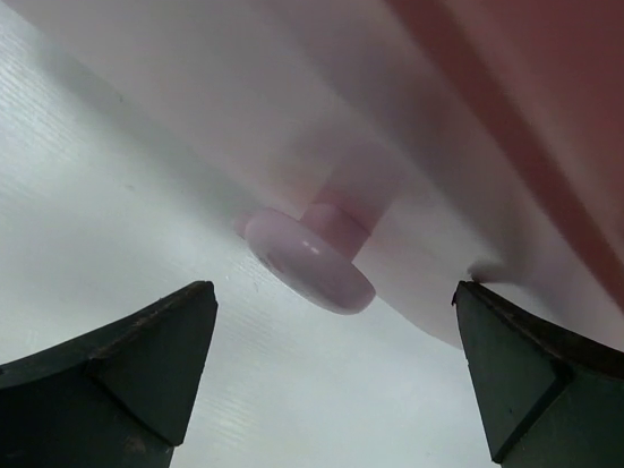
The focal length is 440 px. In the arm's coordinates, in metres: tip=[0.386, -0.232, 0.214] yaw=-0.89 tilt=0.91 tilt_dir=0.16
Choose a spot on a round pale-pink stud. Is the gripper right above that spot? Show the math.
Round pale-pink stud: pixel (312, 261)
Spot straight below the gripper: (197, 235)
Error right in the image ≈ -0.014 m (measured in the arm's xy plane; from this camera angle, the point appears right of the landing spot)
Error up in the image ≈ 0.013 m (measured in the arm's xy plane; from this camera angle, the point appears below the landing spot)
Image right, in the arm's axes = (cos(yaw), sin(yaw)) = (cos(-0.89), sin(-0.89)) = (0.629, -0.777)
Image up, in the arm's axes = (-sin(yaw), cos(yaw)) = (0.777, 0.629)
Move = error right × image right + error up × image up = -0.014 × (0.629, -0.777) + 0.013 × (0.777, 0.629) = (0.001, 0.019) m
Target = tip + move = (0.386, -0.232) + (0.001, 0.019) = (0.387, -0.213) m
Length of the move = √(0.001² + 0.019²) = 0.019 m
Lined up (within 0.02 m)? 0.019 < 0.02, so yes
